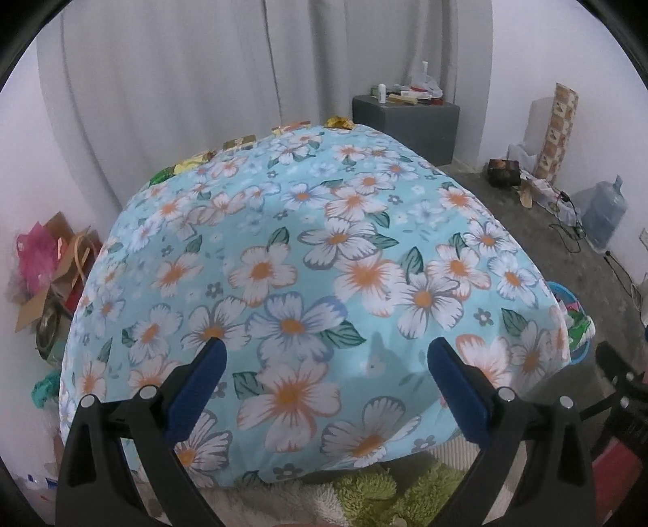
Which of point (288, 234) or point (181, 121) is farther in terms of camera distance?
point (181, 121)

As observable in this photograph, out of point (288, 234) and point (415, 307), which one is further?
point (288, 234)

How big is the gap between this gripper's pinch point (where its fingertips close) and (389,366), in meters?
0.064

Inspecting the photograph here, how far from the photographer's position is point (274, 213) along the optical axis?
28.8 cm

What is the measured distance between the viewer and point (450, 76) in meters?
1.058

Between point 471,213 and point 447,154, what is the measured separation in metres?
1.301

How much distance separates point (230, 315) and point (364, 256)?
0.433 feet

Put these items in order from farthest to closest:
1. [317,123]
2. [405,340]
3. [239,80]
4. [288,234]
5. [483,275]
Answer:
1. [317,123]
2. [239,80]
3. [288,234]
4. [483,275]
5. [405,340]

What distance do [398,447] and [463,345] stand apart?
0.299 ft

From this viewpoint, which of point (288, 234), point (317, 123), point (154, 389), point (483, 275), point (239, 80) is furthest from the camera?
point (317, 123)

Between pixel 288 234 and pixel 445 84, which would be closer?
pixel 288 234

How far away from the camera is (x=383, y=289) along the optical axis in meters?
0.207

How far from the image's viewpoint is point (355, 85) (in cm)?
109.2

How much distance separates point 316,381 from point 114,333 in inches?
8.95

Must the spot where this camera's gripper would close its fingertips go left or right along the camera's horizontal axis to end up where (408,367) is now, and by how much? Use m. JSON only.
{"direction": "right", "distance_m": 0.060}

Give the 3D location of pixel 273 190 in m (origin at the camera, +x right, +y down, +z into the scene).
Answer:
(-0.069, -0.113, 0.326)

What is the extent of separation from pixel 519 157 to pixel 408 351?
177.5cm

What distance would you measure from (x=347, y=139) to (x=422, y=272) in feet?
1.106

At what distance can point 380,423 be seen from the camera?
5.60 inches

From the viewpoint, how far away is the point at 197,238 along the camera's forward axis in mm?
278

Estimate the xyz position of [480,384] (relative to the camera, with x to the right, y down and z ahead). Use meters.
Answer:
(0.057, 0.040, 0.071)

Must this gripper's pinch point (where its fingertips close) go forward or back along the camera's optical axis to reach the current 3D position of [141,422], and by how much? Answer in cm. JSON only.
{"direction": "back", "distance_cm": 8.3}

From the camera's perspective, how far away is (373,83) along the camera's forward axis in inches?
43.80

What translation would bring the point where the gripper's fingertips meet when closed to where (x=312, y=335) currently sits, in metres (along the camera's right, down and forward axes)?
(-0.008, 0.013, 0.055)

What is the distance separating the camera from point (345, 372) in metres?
0.163

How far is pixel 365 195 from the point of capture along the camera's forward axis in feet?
0.969

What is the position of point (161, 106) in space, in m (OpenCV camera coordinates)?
(-0.740, -0.758, 0.765)
